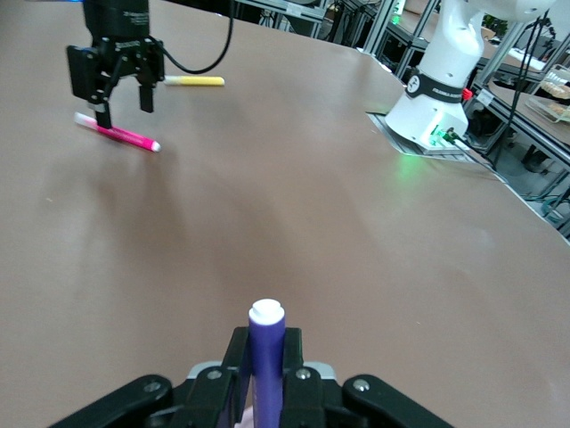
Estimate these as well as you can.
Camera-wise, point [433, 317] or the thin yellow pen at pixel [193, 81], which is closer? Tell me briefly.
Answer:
That's point [433, 317].
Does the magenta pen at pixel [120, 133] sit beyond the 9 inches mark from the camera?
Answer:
yes
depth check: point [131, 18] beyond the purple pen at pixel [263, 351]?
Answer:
yes
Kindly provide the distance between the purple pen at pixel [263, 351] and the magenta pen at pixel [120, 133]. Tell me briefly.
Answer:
~19.2 inches
